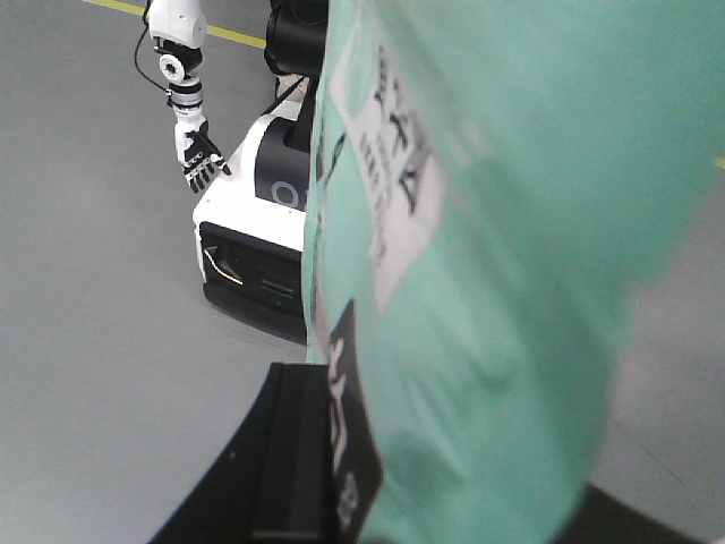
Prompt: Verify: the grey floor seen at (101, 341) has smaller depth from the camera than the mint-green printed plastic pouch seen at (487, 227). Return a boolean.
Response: False

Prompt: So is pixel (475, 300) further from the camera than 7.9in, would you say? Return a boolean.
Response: False

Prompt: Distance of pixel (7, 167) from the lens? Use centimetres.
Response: 159.6cm.

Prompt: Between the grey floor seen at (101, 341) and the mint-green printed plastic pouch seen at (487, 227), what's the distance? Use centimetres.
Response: 134.4cm.

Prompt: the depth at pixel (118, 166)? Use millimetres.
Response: 1641mm.

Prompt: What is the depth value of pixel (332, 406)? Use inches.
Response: 4.2in.

